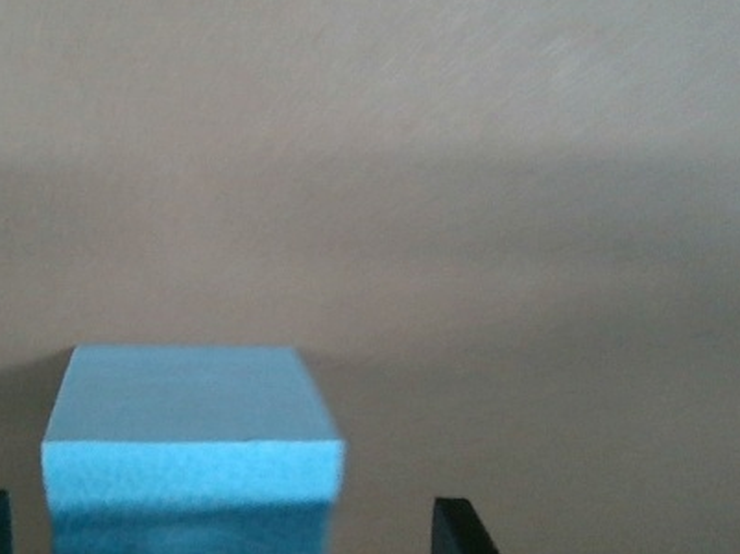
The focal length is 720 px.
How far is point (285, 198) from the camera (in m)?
0.189
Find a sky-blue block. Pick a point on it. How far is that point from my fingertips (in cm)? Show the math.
Where the fingertips would meet: at (222, 538), depth ~ 16.4 cm
Sky-blue block: at (194, 458), depth ~ 13.5 cm
Forward = object depth - fingertip depth = 13.5 - 16.4 = -2.9 cm
Right of the fingertips ~ -0.4 cm
Down from the fingertips ~ -2.6 cm
Straight-line distance = sqrt(forward**2 + right**2 + down**2) = sqrt((-2.9)**2 + (-0.4)**2 + (-2.6)**2) = 3.9 cm
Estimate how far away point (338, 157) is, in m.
0.189
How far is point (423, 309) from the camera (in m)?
0.200
